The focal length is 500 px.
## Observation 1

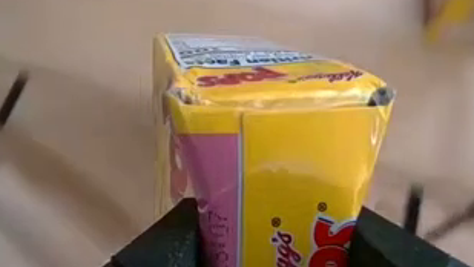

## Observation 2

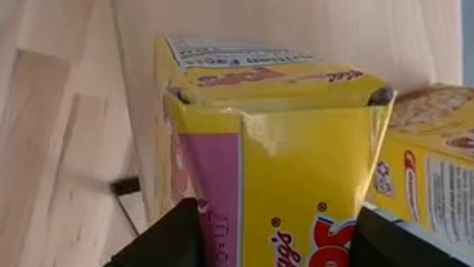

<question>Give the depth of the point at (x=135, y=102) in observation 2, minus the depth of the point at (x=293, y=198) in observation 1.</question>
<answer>5.4 in</answer>
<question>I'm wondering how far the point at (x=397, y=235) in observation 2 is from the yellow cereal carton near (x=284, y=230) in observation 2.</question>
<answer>roughly 0.7 in</answer>
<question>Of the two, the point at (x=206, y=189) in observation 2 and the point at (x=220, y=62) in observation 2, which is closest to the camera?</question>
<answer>the point at (x=206, y=189) in observation 2</answer>
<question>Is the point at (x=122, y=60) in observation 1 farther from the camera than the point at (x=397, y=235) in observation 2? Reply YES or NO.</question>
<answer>YES</answer>
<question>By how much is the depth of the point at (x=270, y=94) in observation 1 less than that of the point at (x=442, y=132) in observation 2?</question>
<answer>5.2 in</answer>
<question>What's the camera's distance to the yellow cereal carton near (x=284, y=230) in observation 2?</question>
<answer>roughly 3.5 in</answer>
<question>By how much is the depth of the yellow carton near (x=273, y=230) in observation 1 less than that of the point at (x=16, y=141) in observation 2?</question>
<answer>10.1 in</answer>
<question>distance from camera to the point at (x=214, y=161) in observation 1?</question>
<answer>roughly 3.4 in</answer>
